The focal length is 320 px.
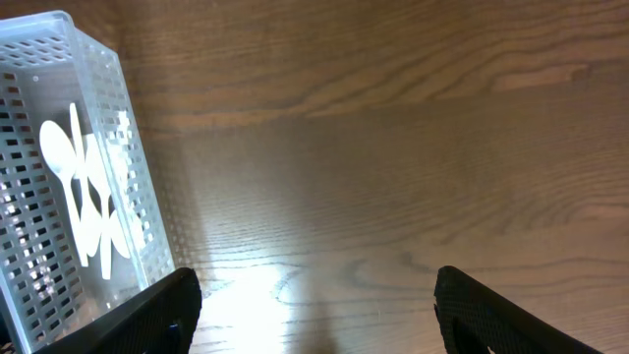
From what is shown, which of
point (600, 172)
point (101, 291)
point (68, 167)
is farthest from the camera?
point (600, 172)

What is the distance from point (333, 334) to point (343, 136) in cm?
25.3

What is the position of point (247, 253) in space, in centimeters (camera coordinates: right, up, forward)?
(-7.8, -9.4, 38.6)

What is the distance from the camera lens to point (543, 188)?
0.40 meters

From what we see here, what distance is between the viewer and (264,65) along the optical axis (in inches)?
14.01

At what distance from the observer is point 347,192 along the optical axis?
1.254ft

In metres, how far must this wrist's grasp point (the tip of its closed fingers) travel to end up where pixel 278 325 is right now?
0.35

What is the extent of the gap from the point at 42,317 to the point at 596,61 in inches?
26.34

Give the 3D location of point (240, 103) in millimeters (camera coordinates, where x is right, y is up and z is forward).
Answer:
(-80, 81, 360)

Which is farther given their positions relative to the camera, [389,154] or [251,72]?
[389,154]

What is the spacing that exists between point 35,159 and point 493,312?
0.43 meters

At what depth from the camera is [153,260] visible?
33.2 centimetres

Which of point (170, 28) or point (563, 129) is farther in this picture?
point (563, 129)

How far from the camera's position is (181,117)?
35.8cm

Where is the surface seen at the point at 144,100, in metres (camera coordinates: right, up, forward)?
(-0.186, 0.083, 0.353)

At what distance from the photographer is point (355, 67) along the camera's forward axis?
1.188ft

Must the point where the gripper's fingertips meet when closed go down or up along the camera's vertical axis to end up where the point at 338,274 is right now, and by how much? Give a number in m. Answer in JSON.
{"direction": "down", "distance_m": 0.089}

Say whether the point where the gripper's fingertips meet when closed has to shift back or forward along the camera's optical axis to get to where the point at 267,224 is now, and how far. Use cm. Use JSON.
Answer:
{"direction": "forward", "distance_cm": 28.7}

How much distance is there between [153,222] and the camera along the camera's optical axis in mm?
352

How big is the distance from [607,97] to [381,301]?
0.37m

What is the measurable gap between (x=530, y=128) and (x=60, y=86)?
1.774 ft

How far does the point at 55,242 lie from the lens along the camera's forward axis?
342mm

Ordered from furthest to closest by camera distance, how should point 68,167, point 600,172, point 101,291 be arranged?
point 600,172
point 101,291
point 68,167

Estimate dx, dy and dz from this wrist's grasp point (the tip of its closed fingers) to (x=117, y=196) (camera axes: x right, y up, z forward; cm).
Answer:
(-17.0, 1.7, 18.3)

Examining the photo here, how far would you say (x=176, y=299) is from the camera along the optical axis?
0.08 m

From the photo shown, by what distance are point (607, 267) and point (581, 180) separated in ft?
0.42
